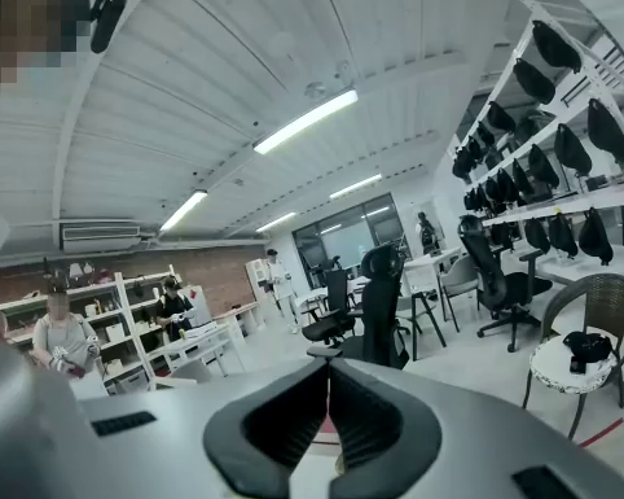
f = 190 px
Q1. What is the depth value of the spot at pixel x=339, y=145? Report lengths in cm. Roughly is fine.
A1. Close to 308 cm.

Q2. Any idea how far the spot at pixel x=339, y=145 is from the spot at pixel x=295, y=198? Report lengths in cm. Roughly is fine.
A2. About 162 cm.

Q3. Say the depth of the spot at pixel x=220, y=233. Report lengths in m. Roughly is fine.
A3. Somewhere near 4.86 m.

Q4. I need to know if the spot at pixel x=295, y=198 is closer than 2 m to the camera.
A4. no

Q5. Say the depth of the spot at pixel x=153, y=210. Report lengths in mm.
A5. It's 2939 mm away.

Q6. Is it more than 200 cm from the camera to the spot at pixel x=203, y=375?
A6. no

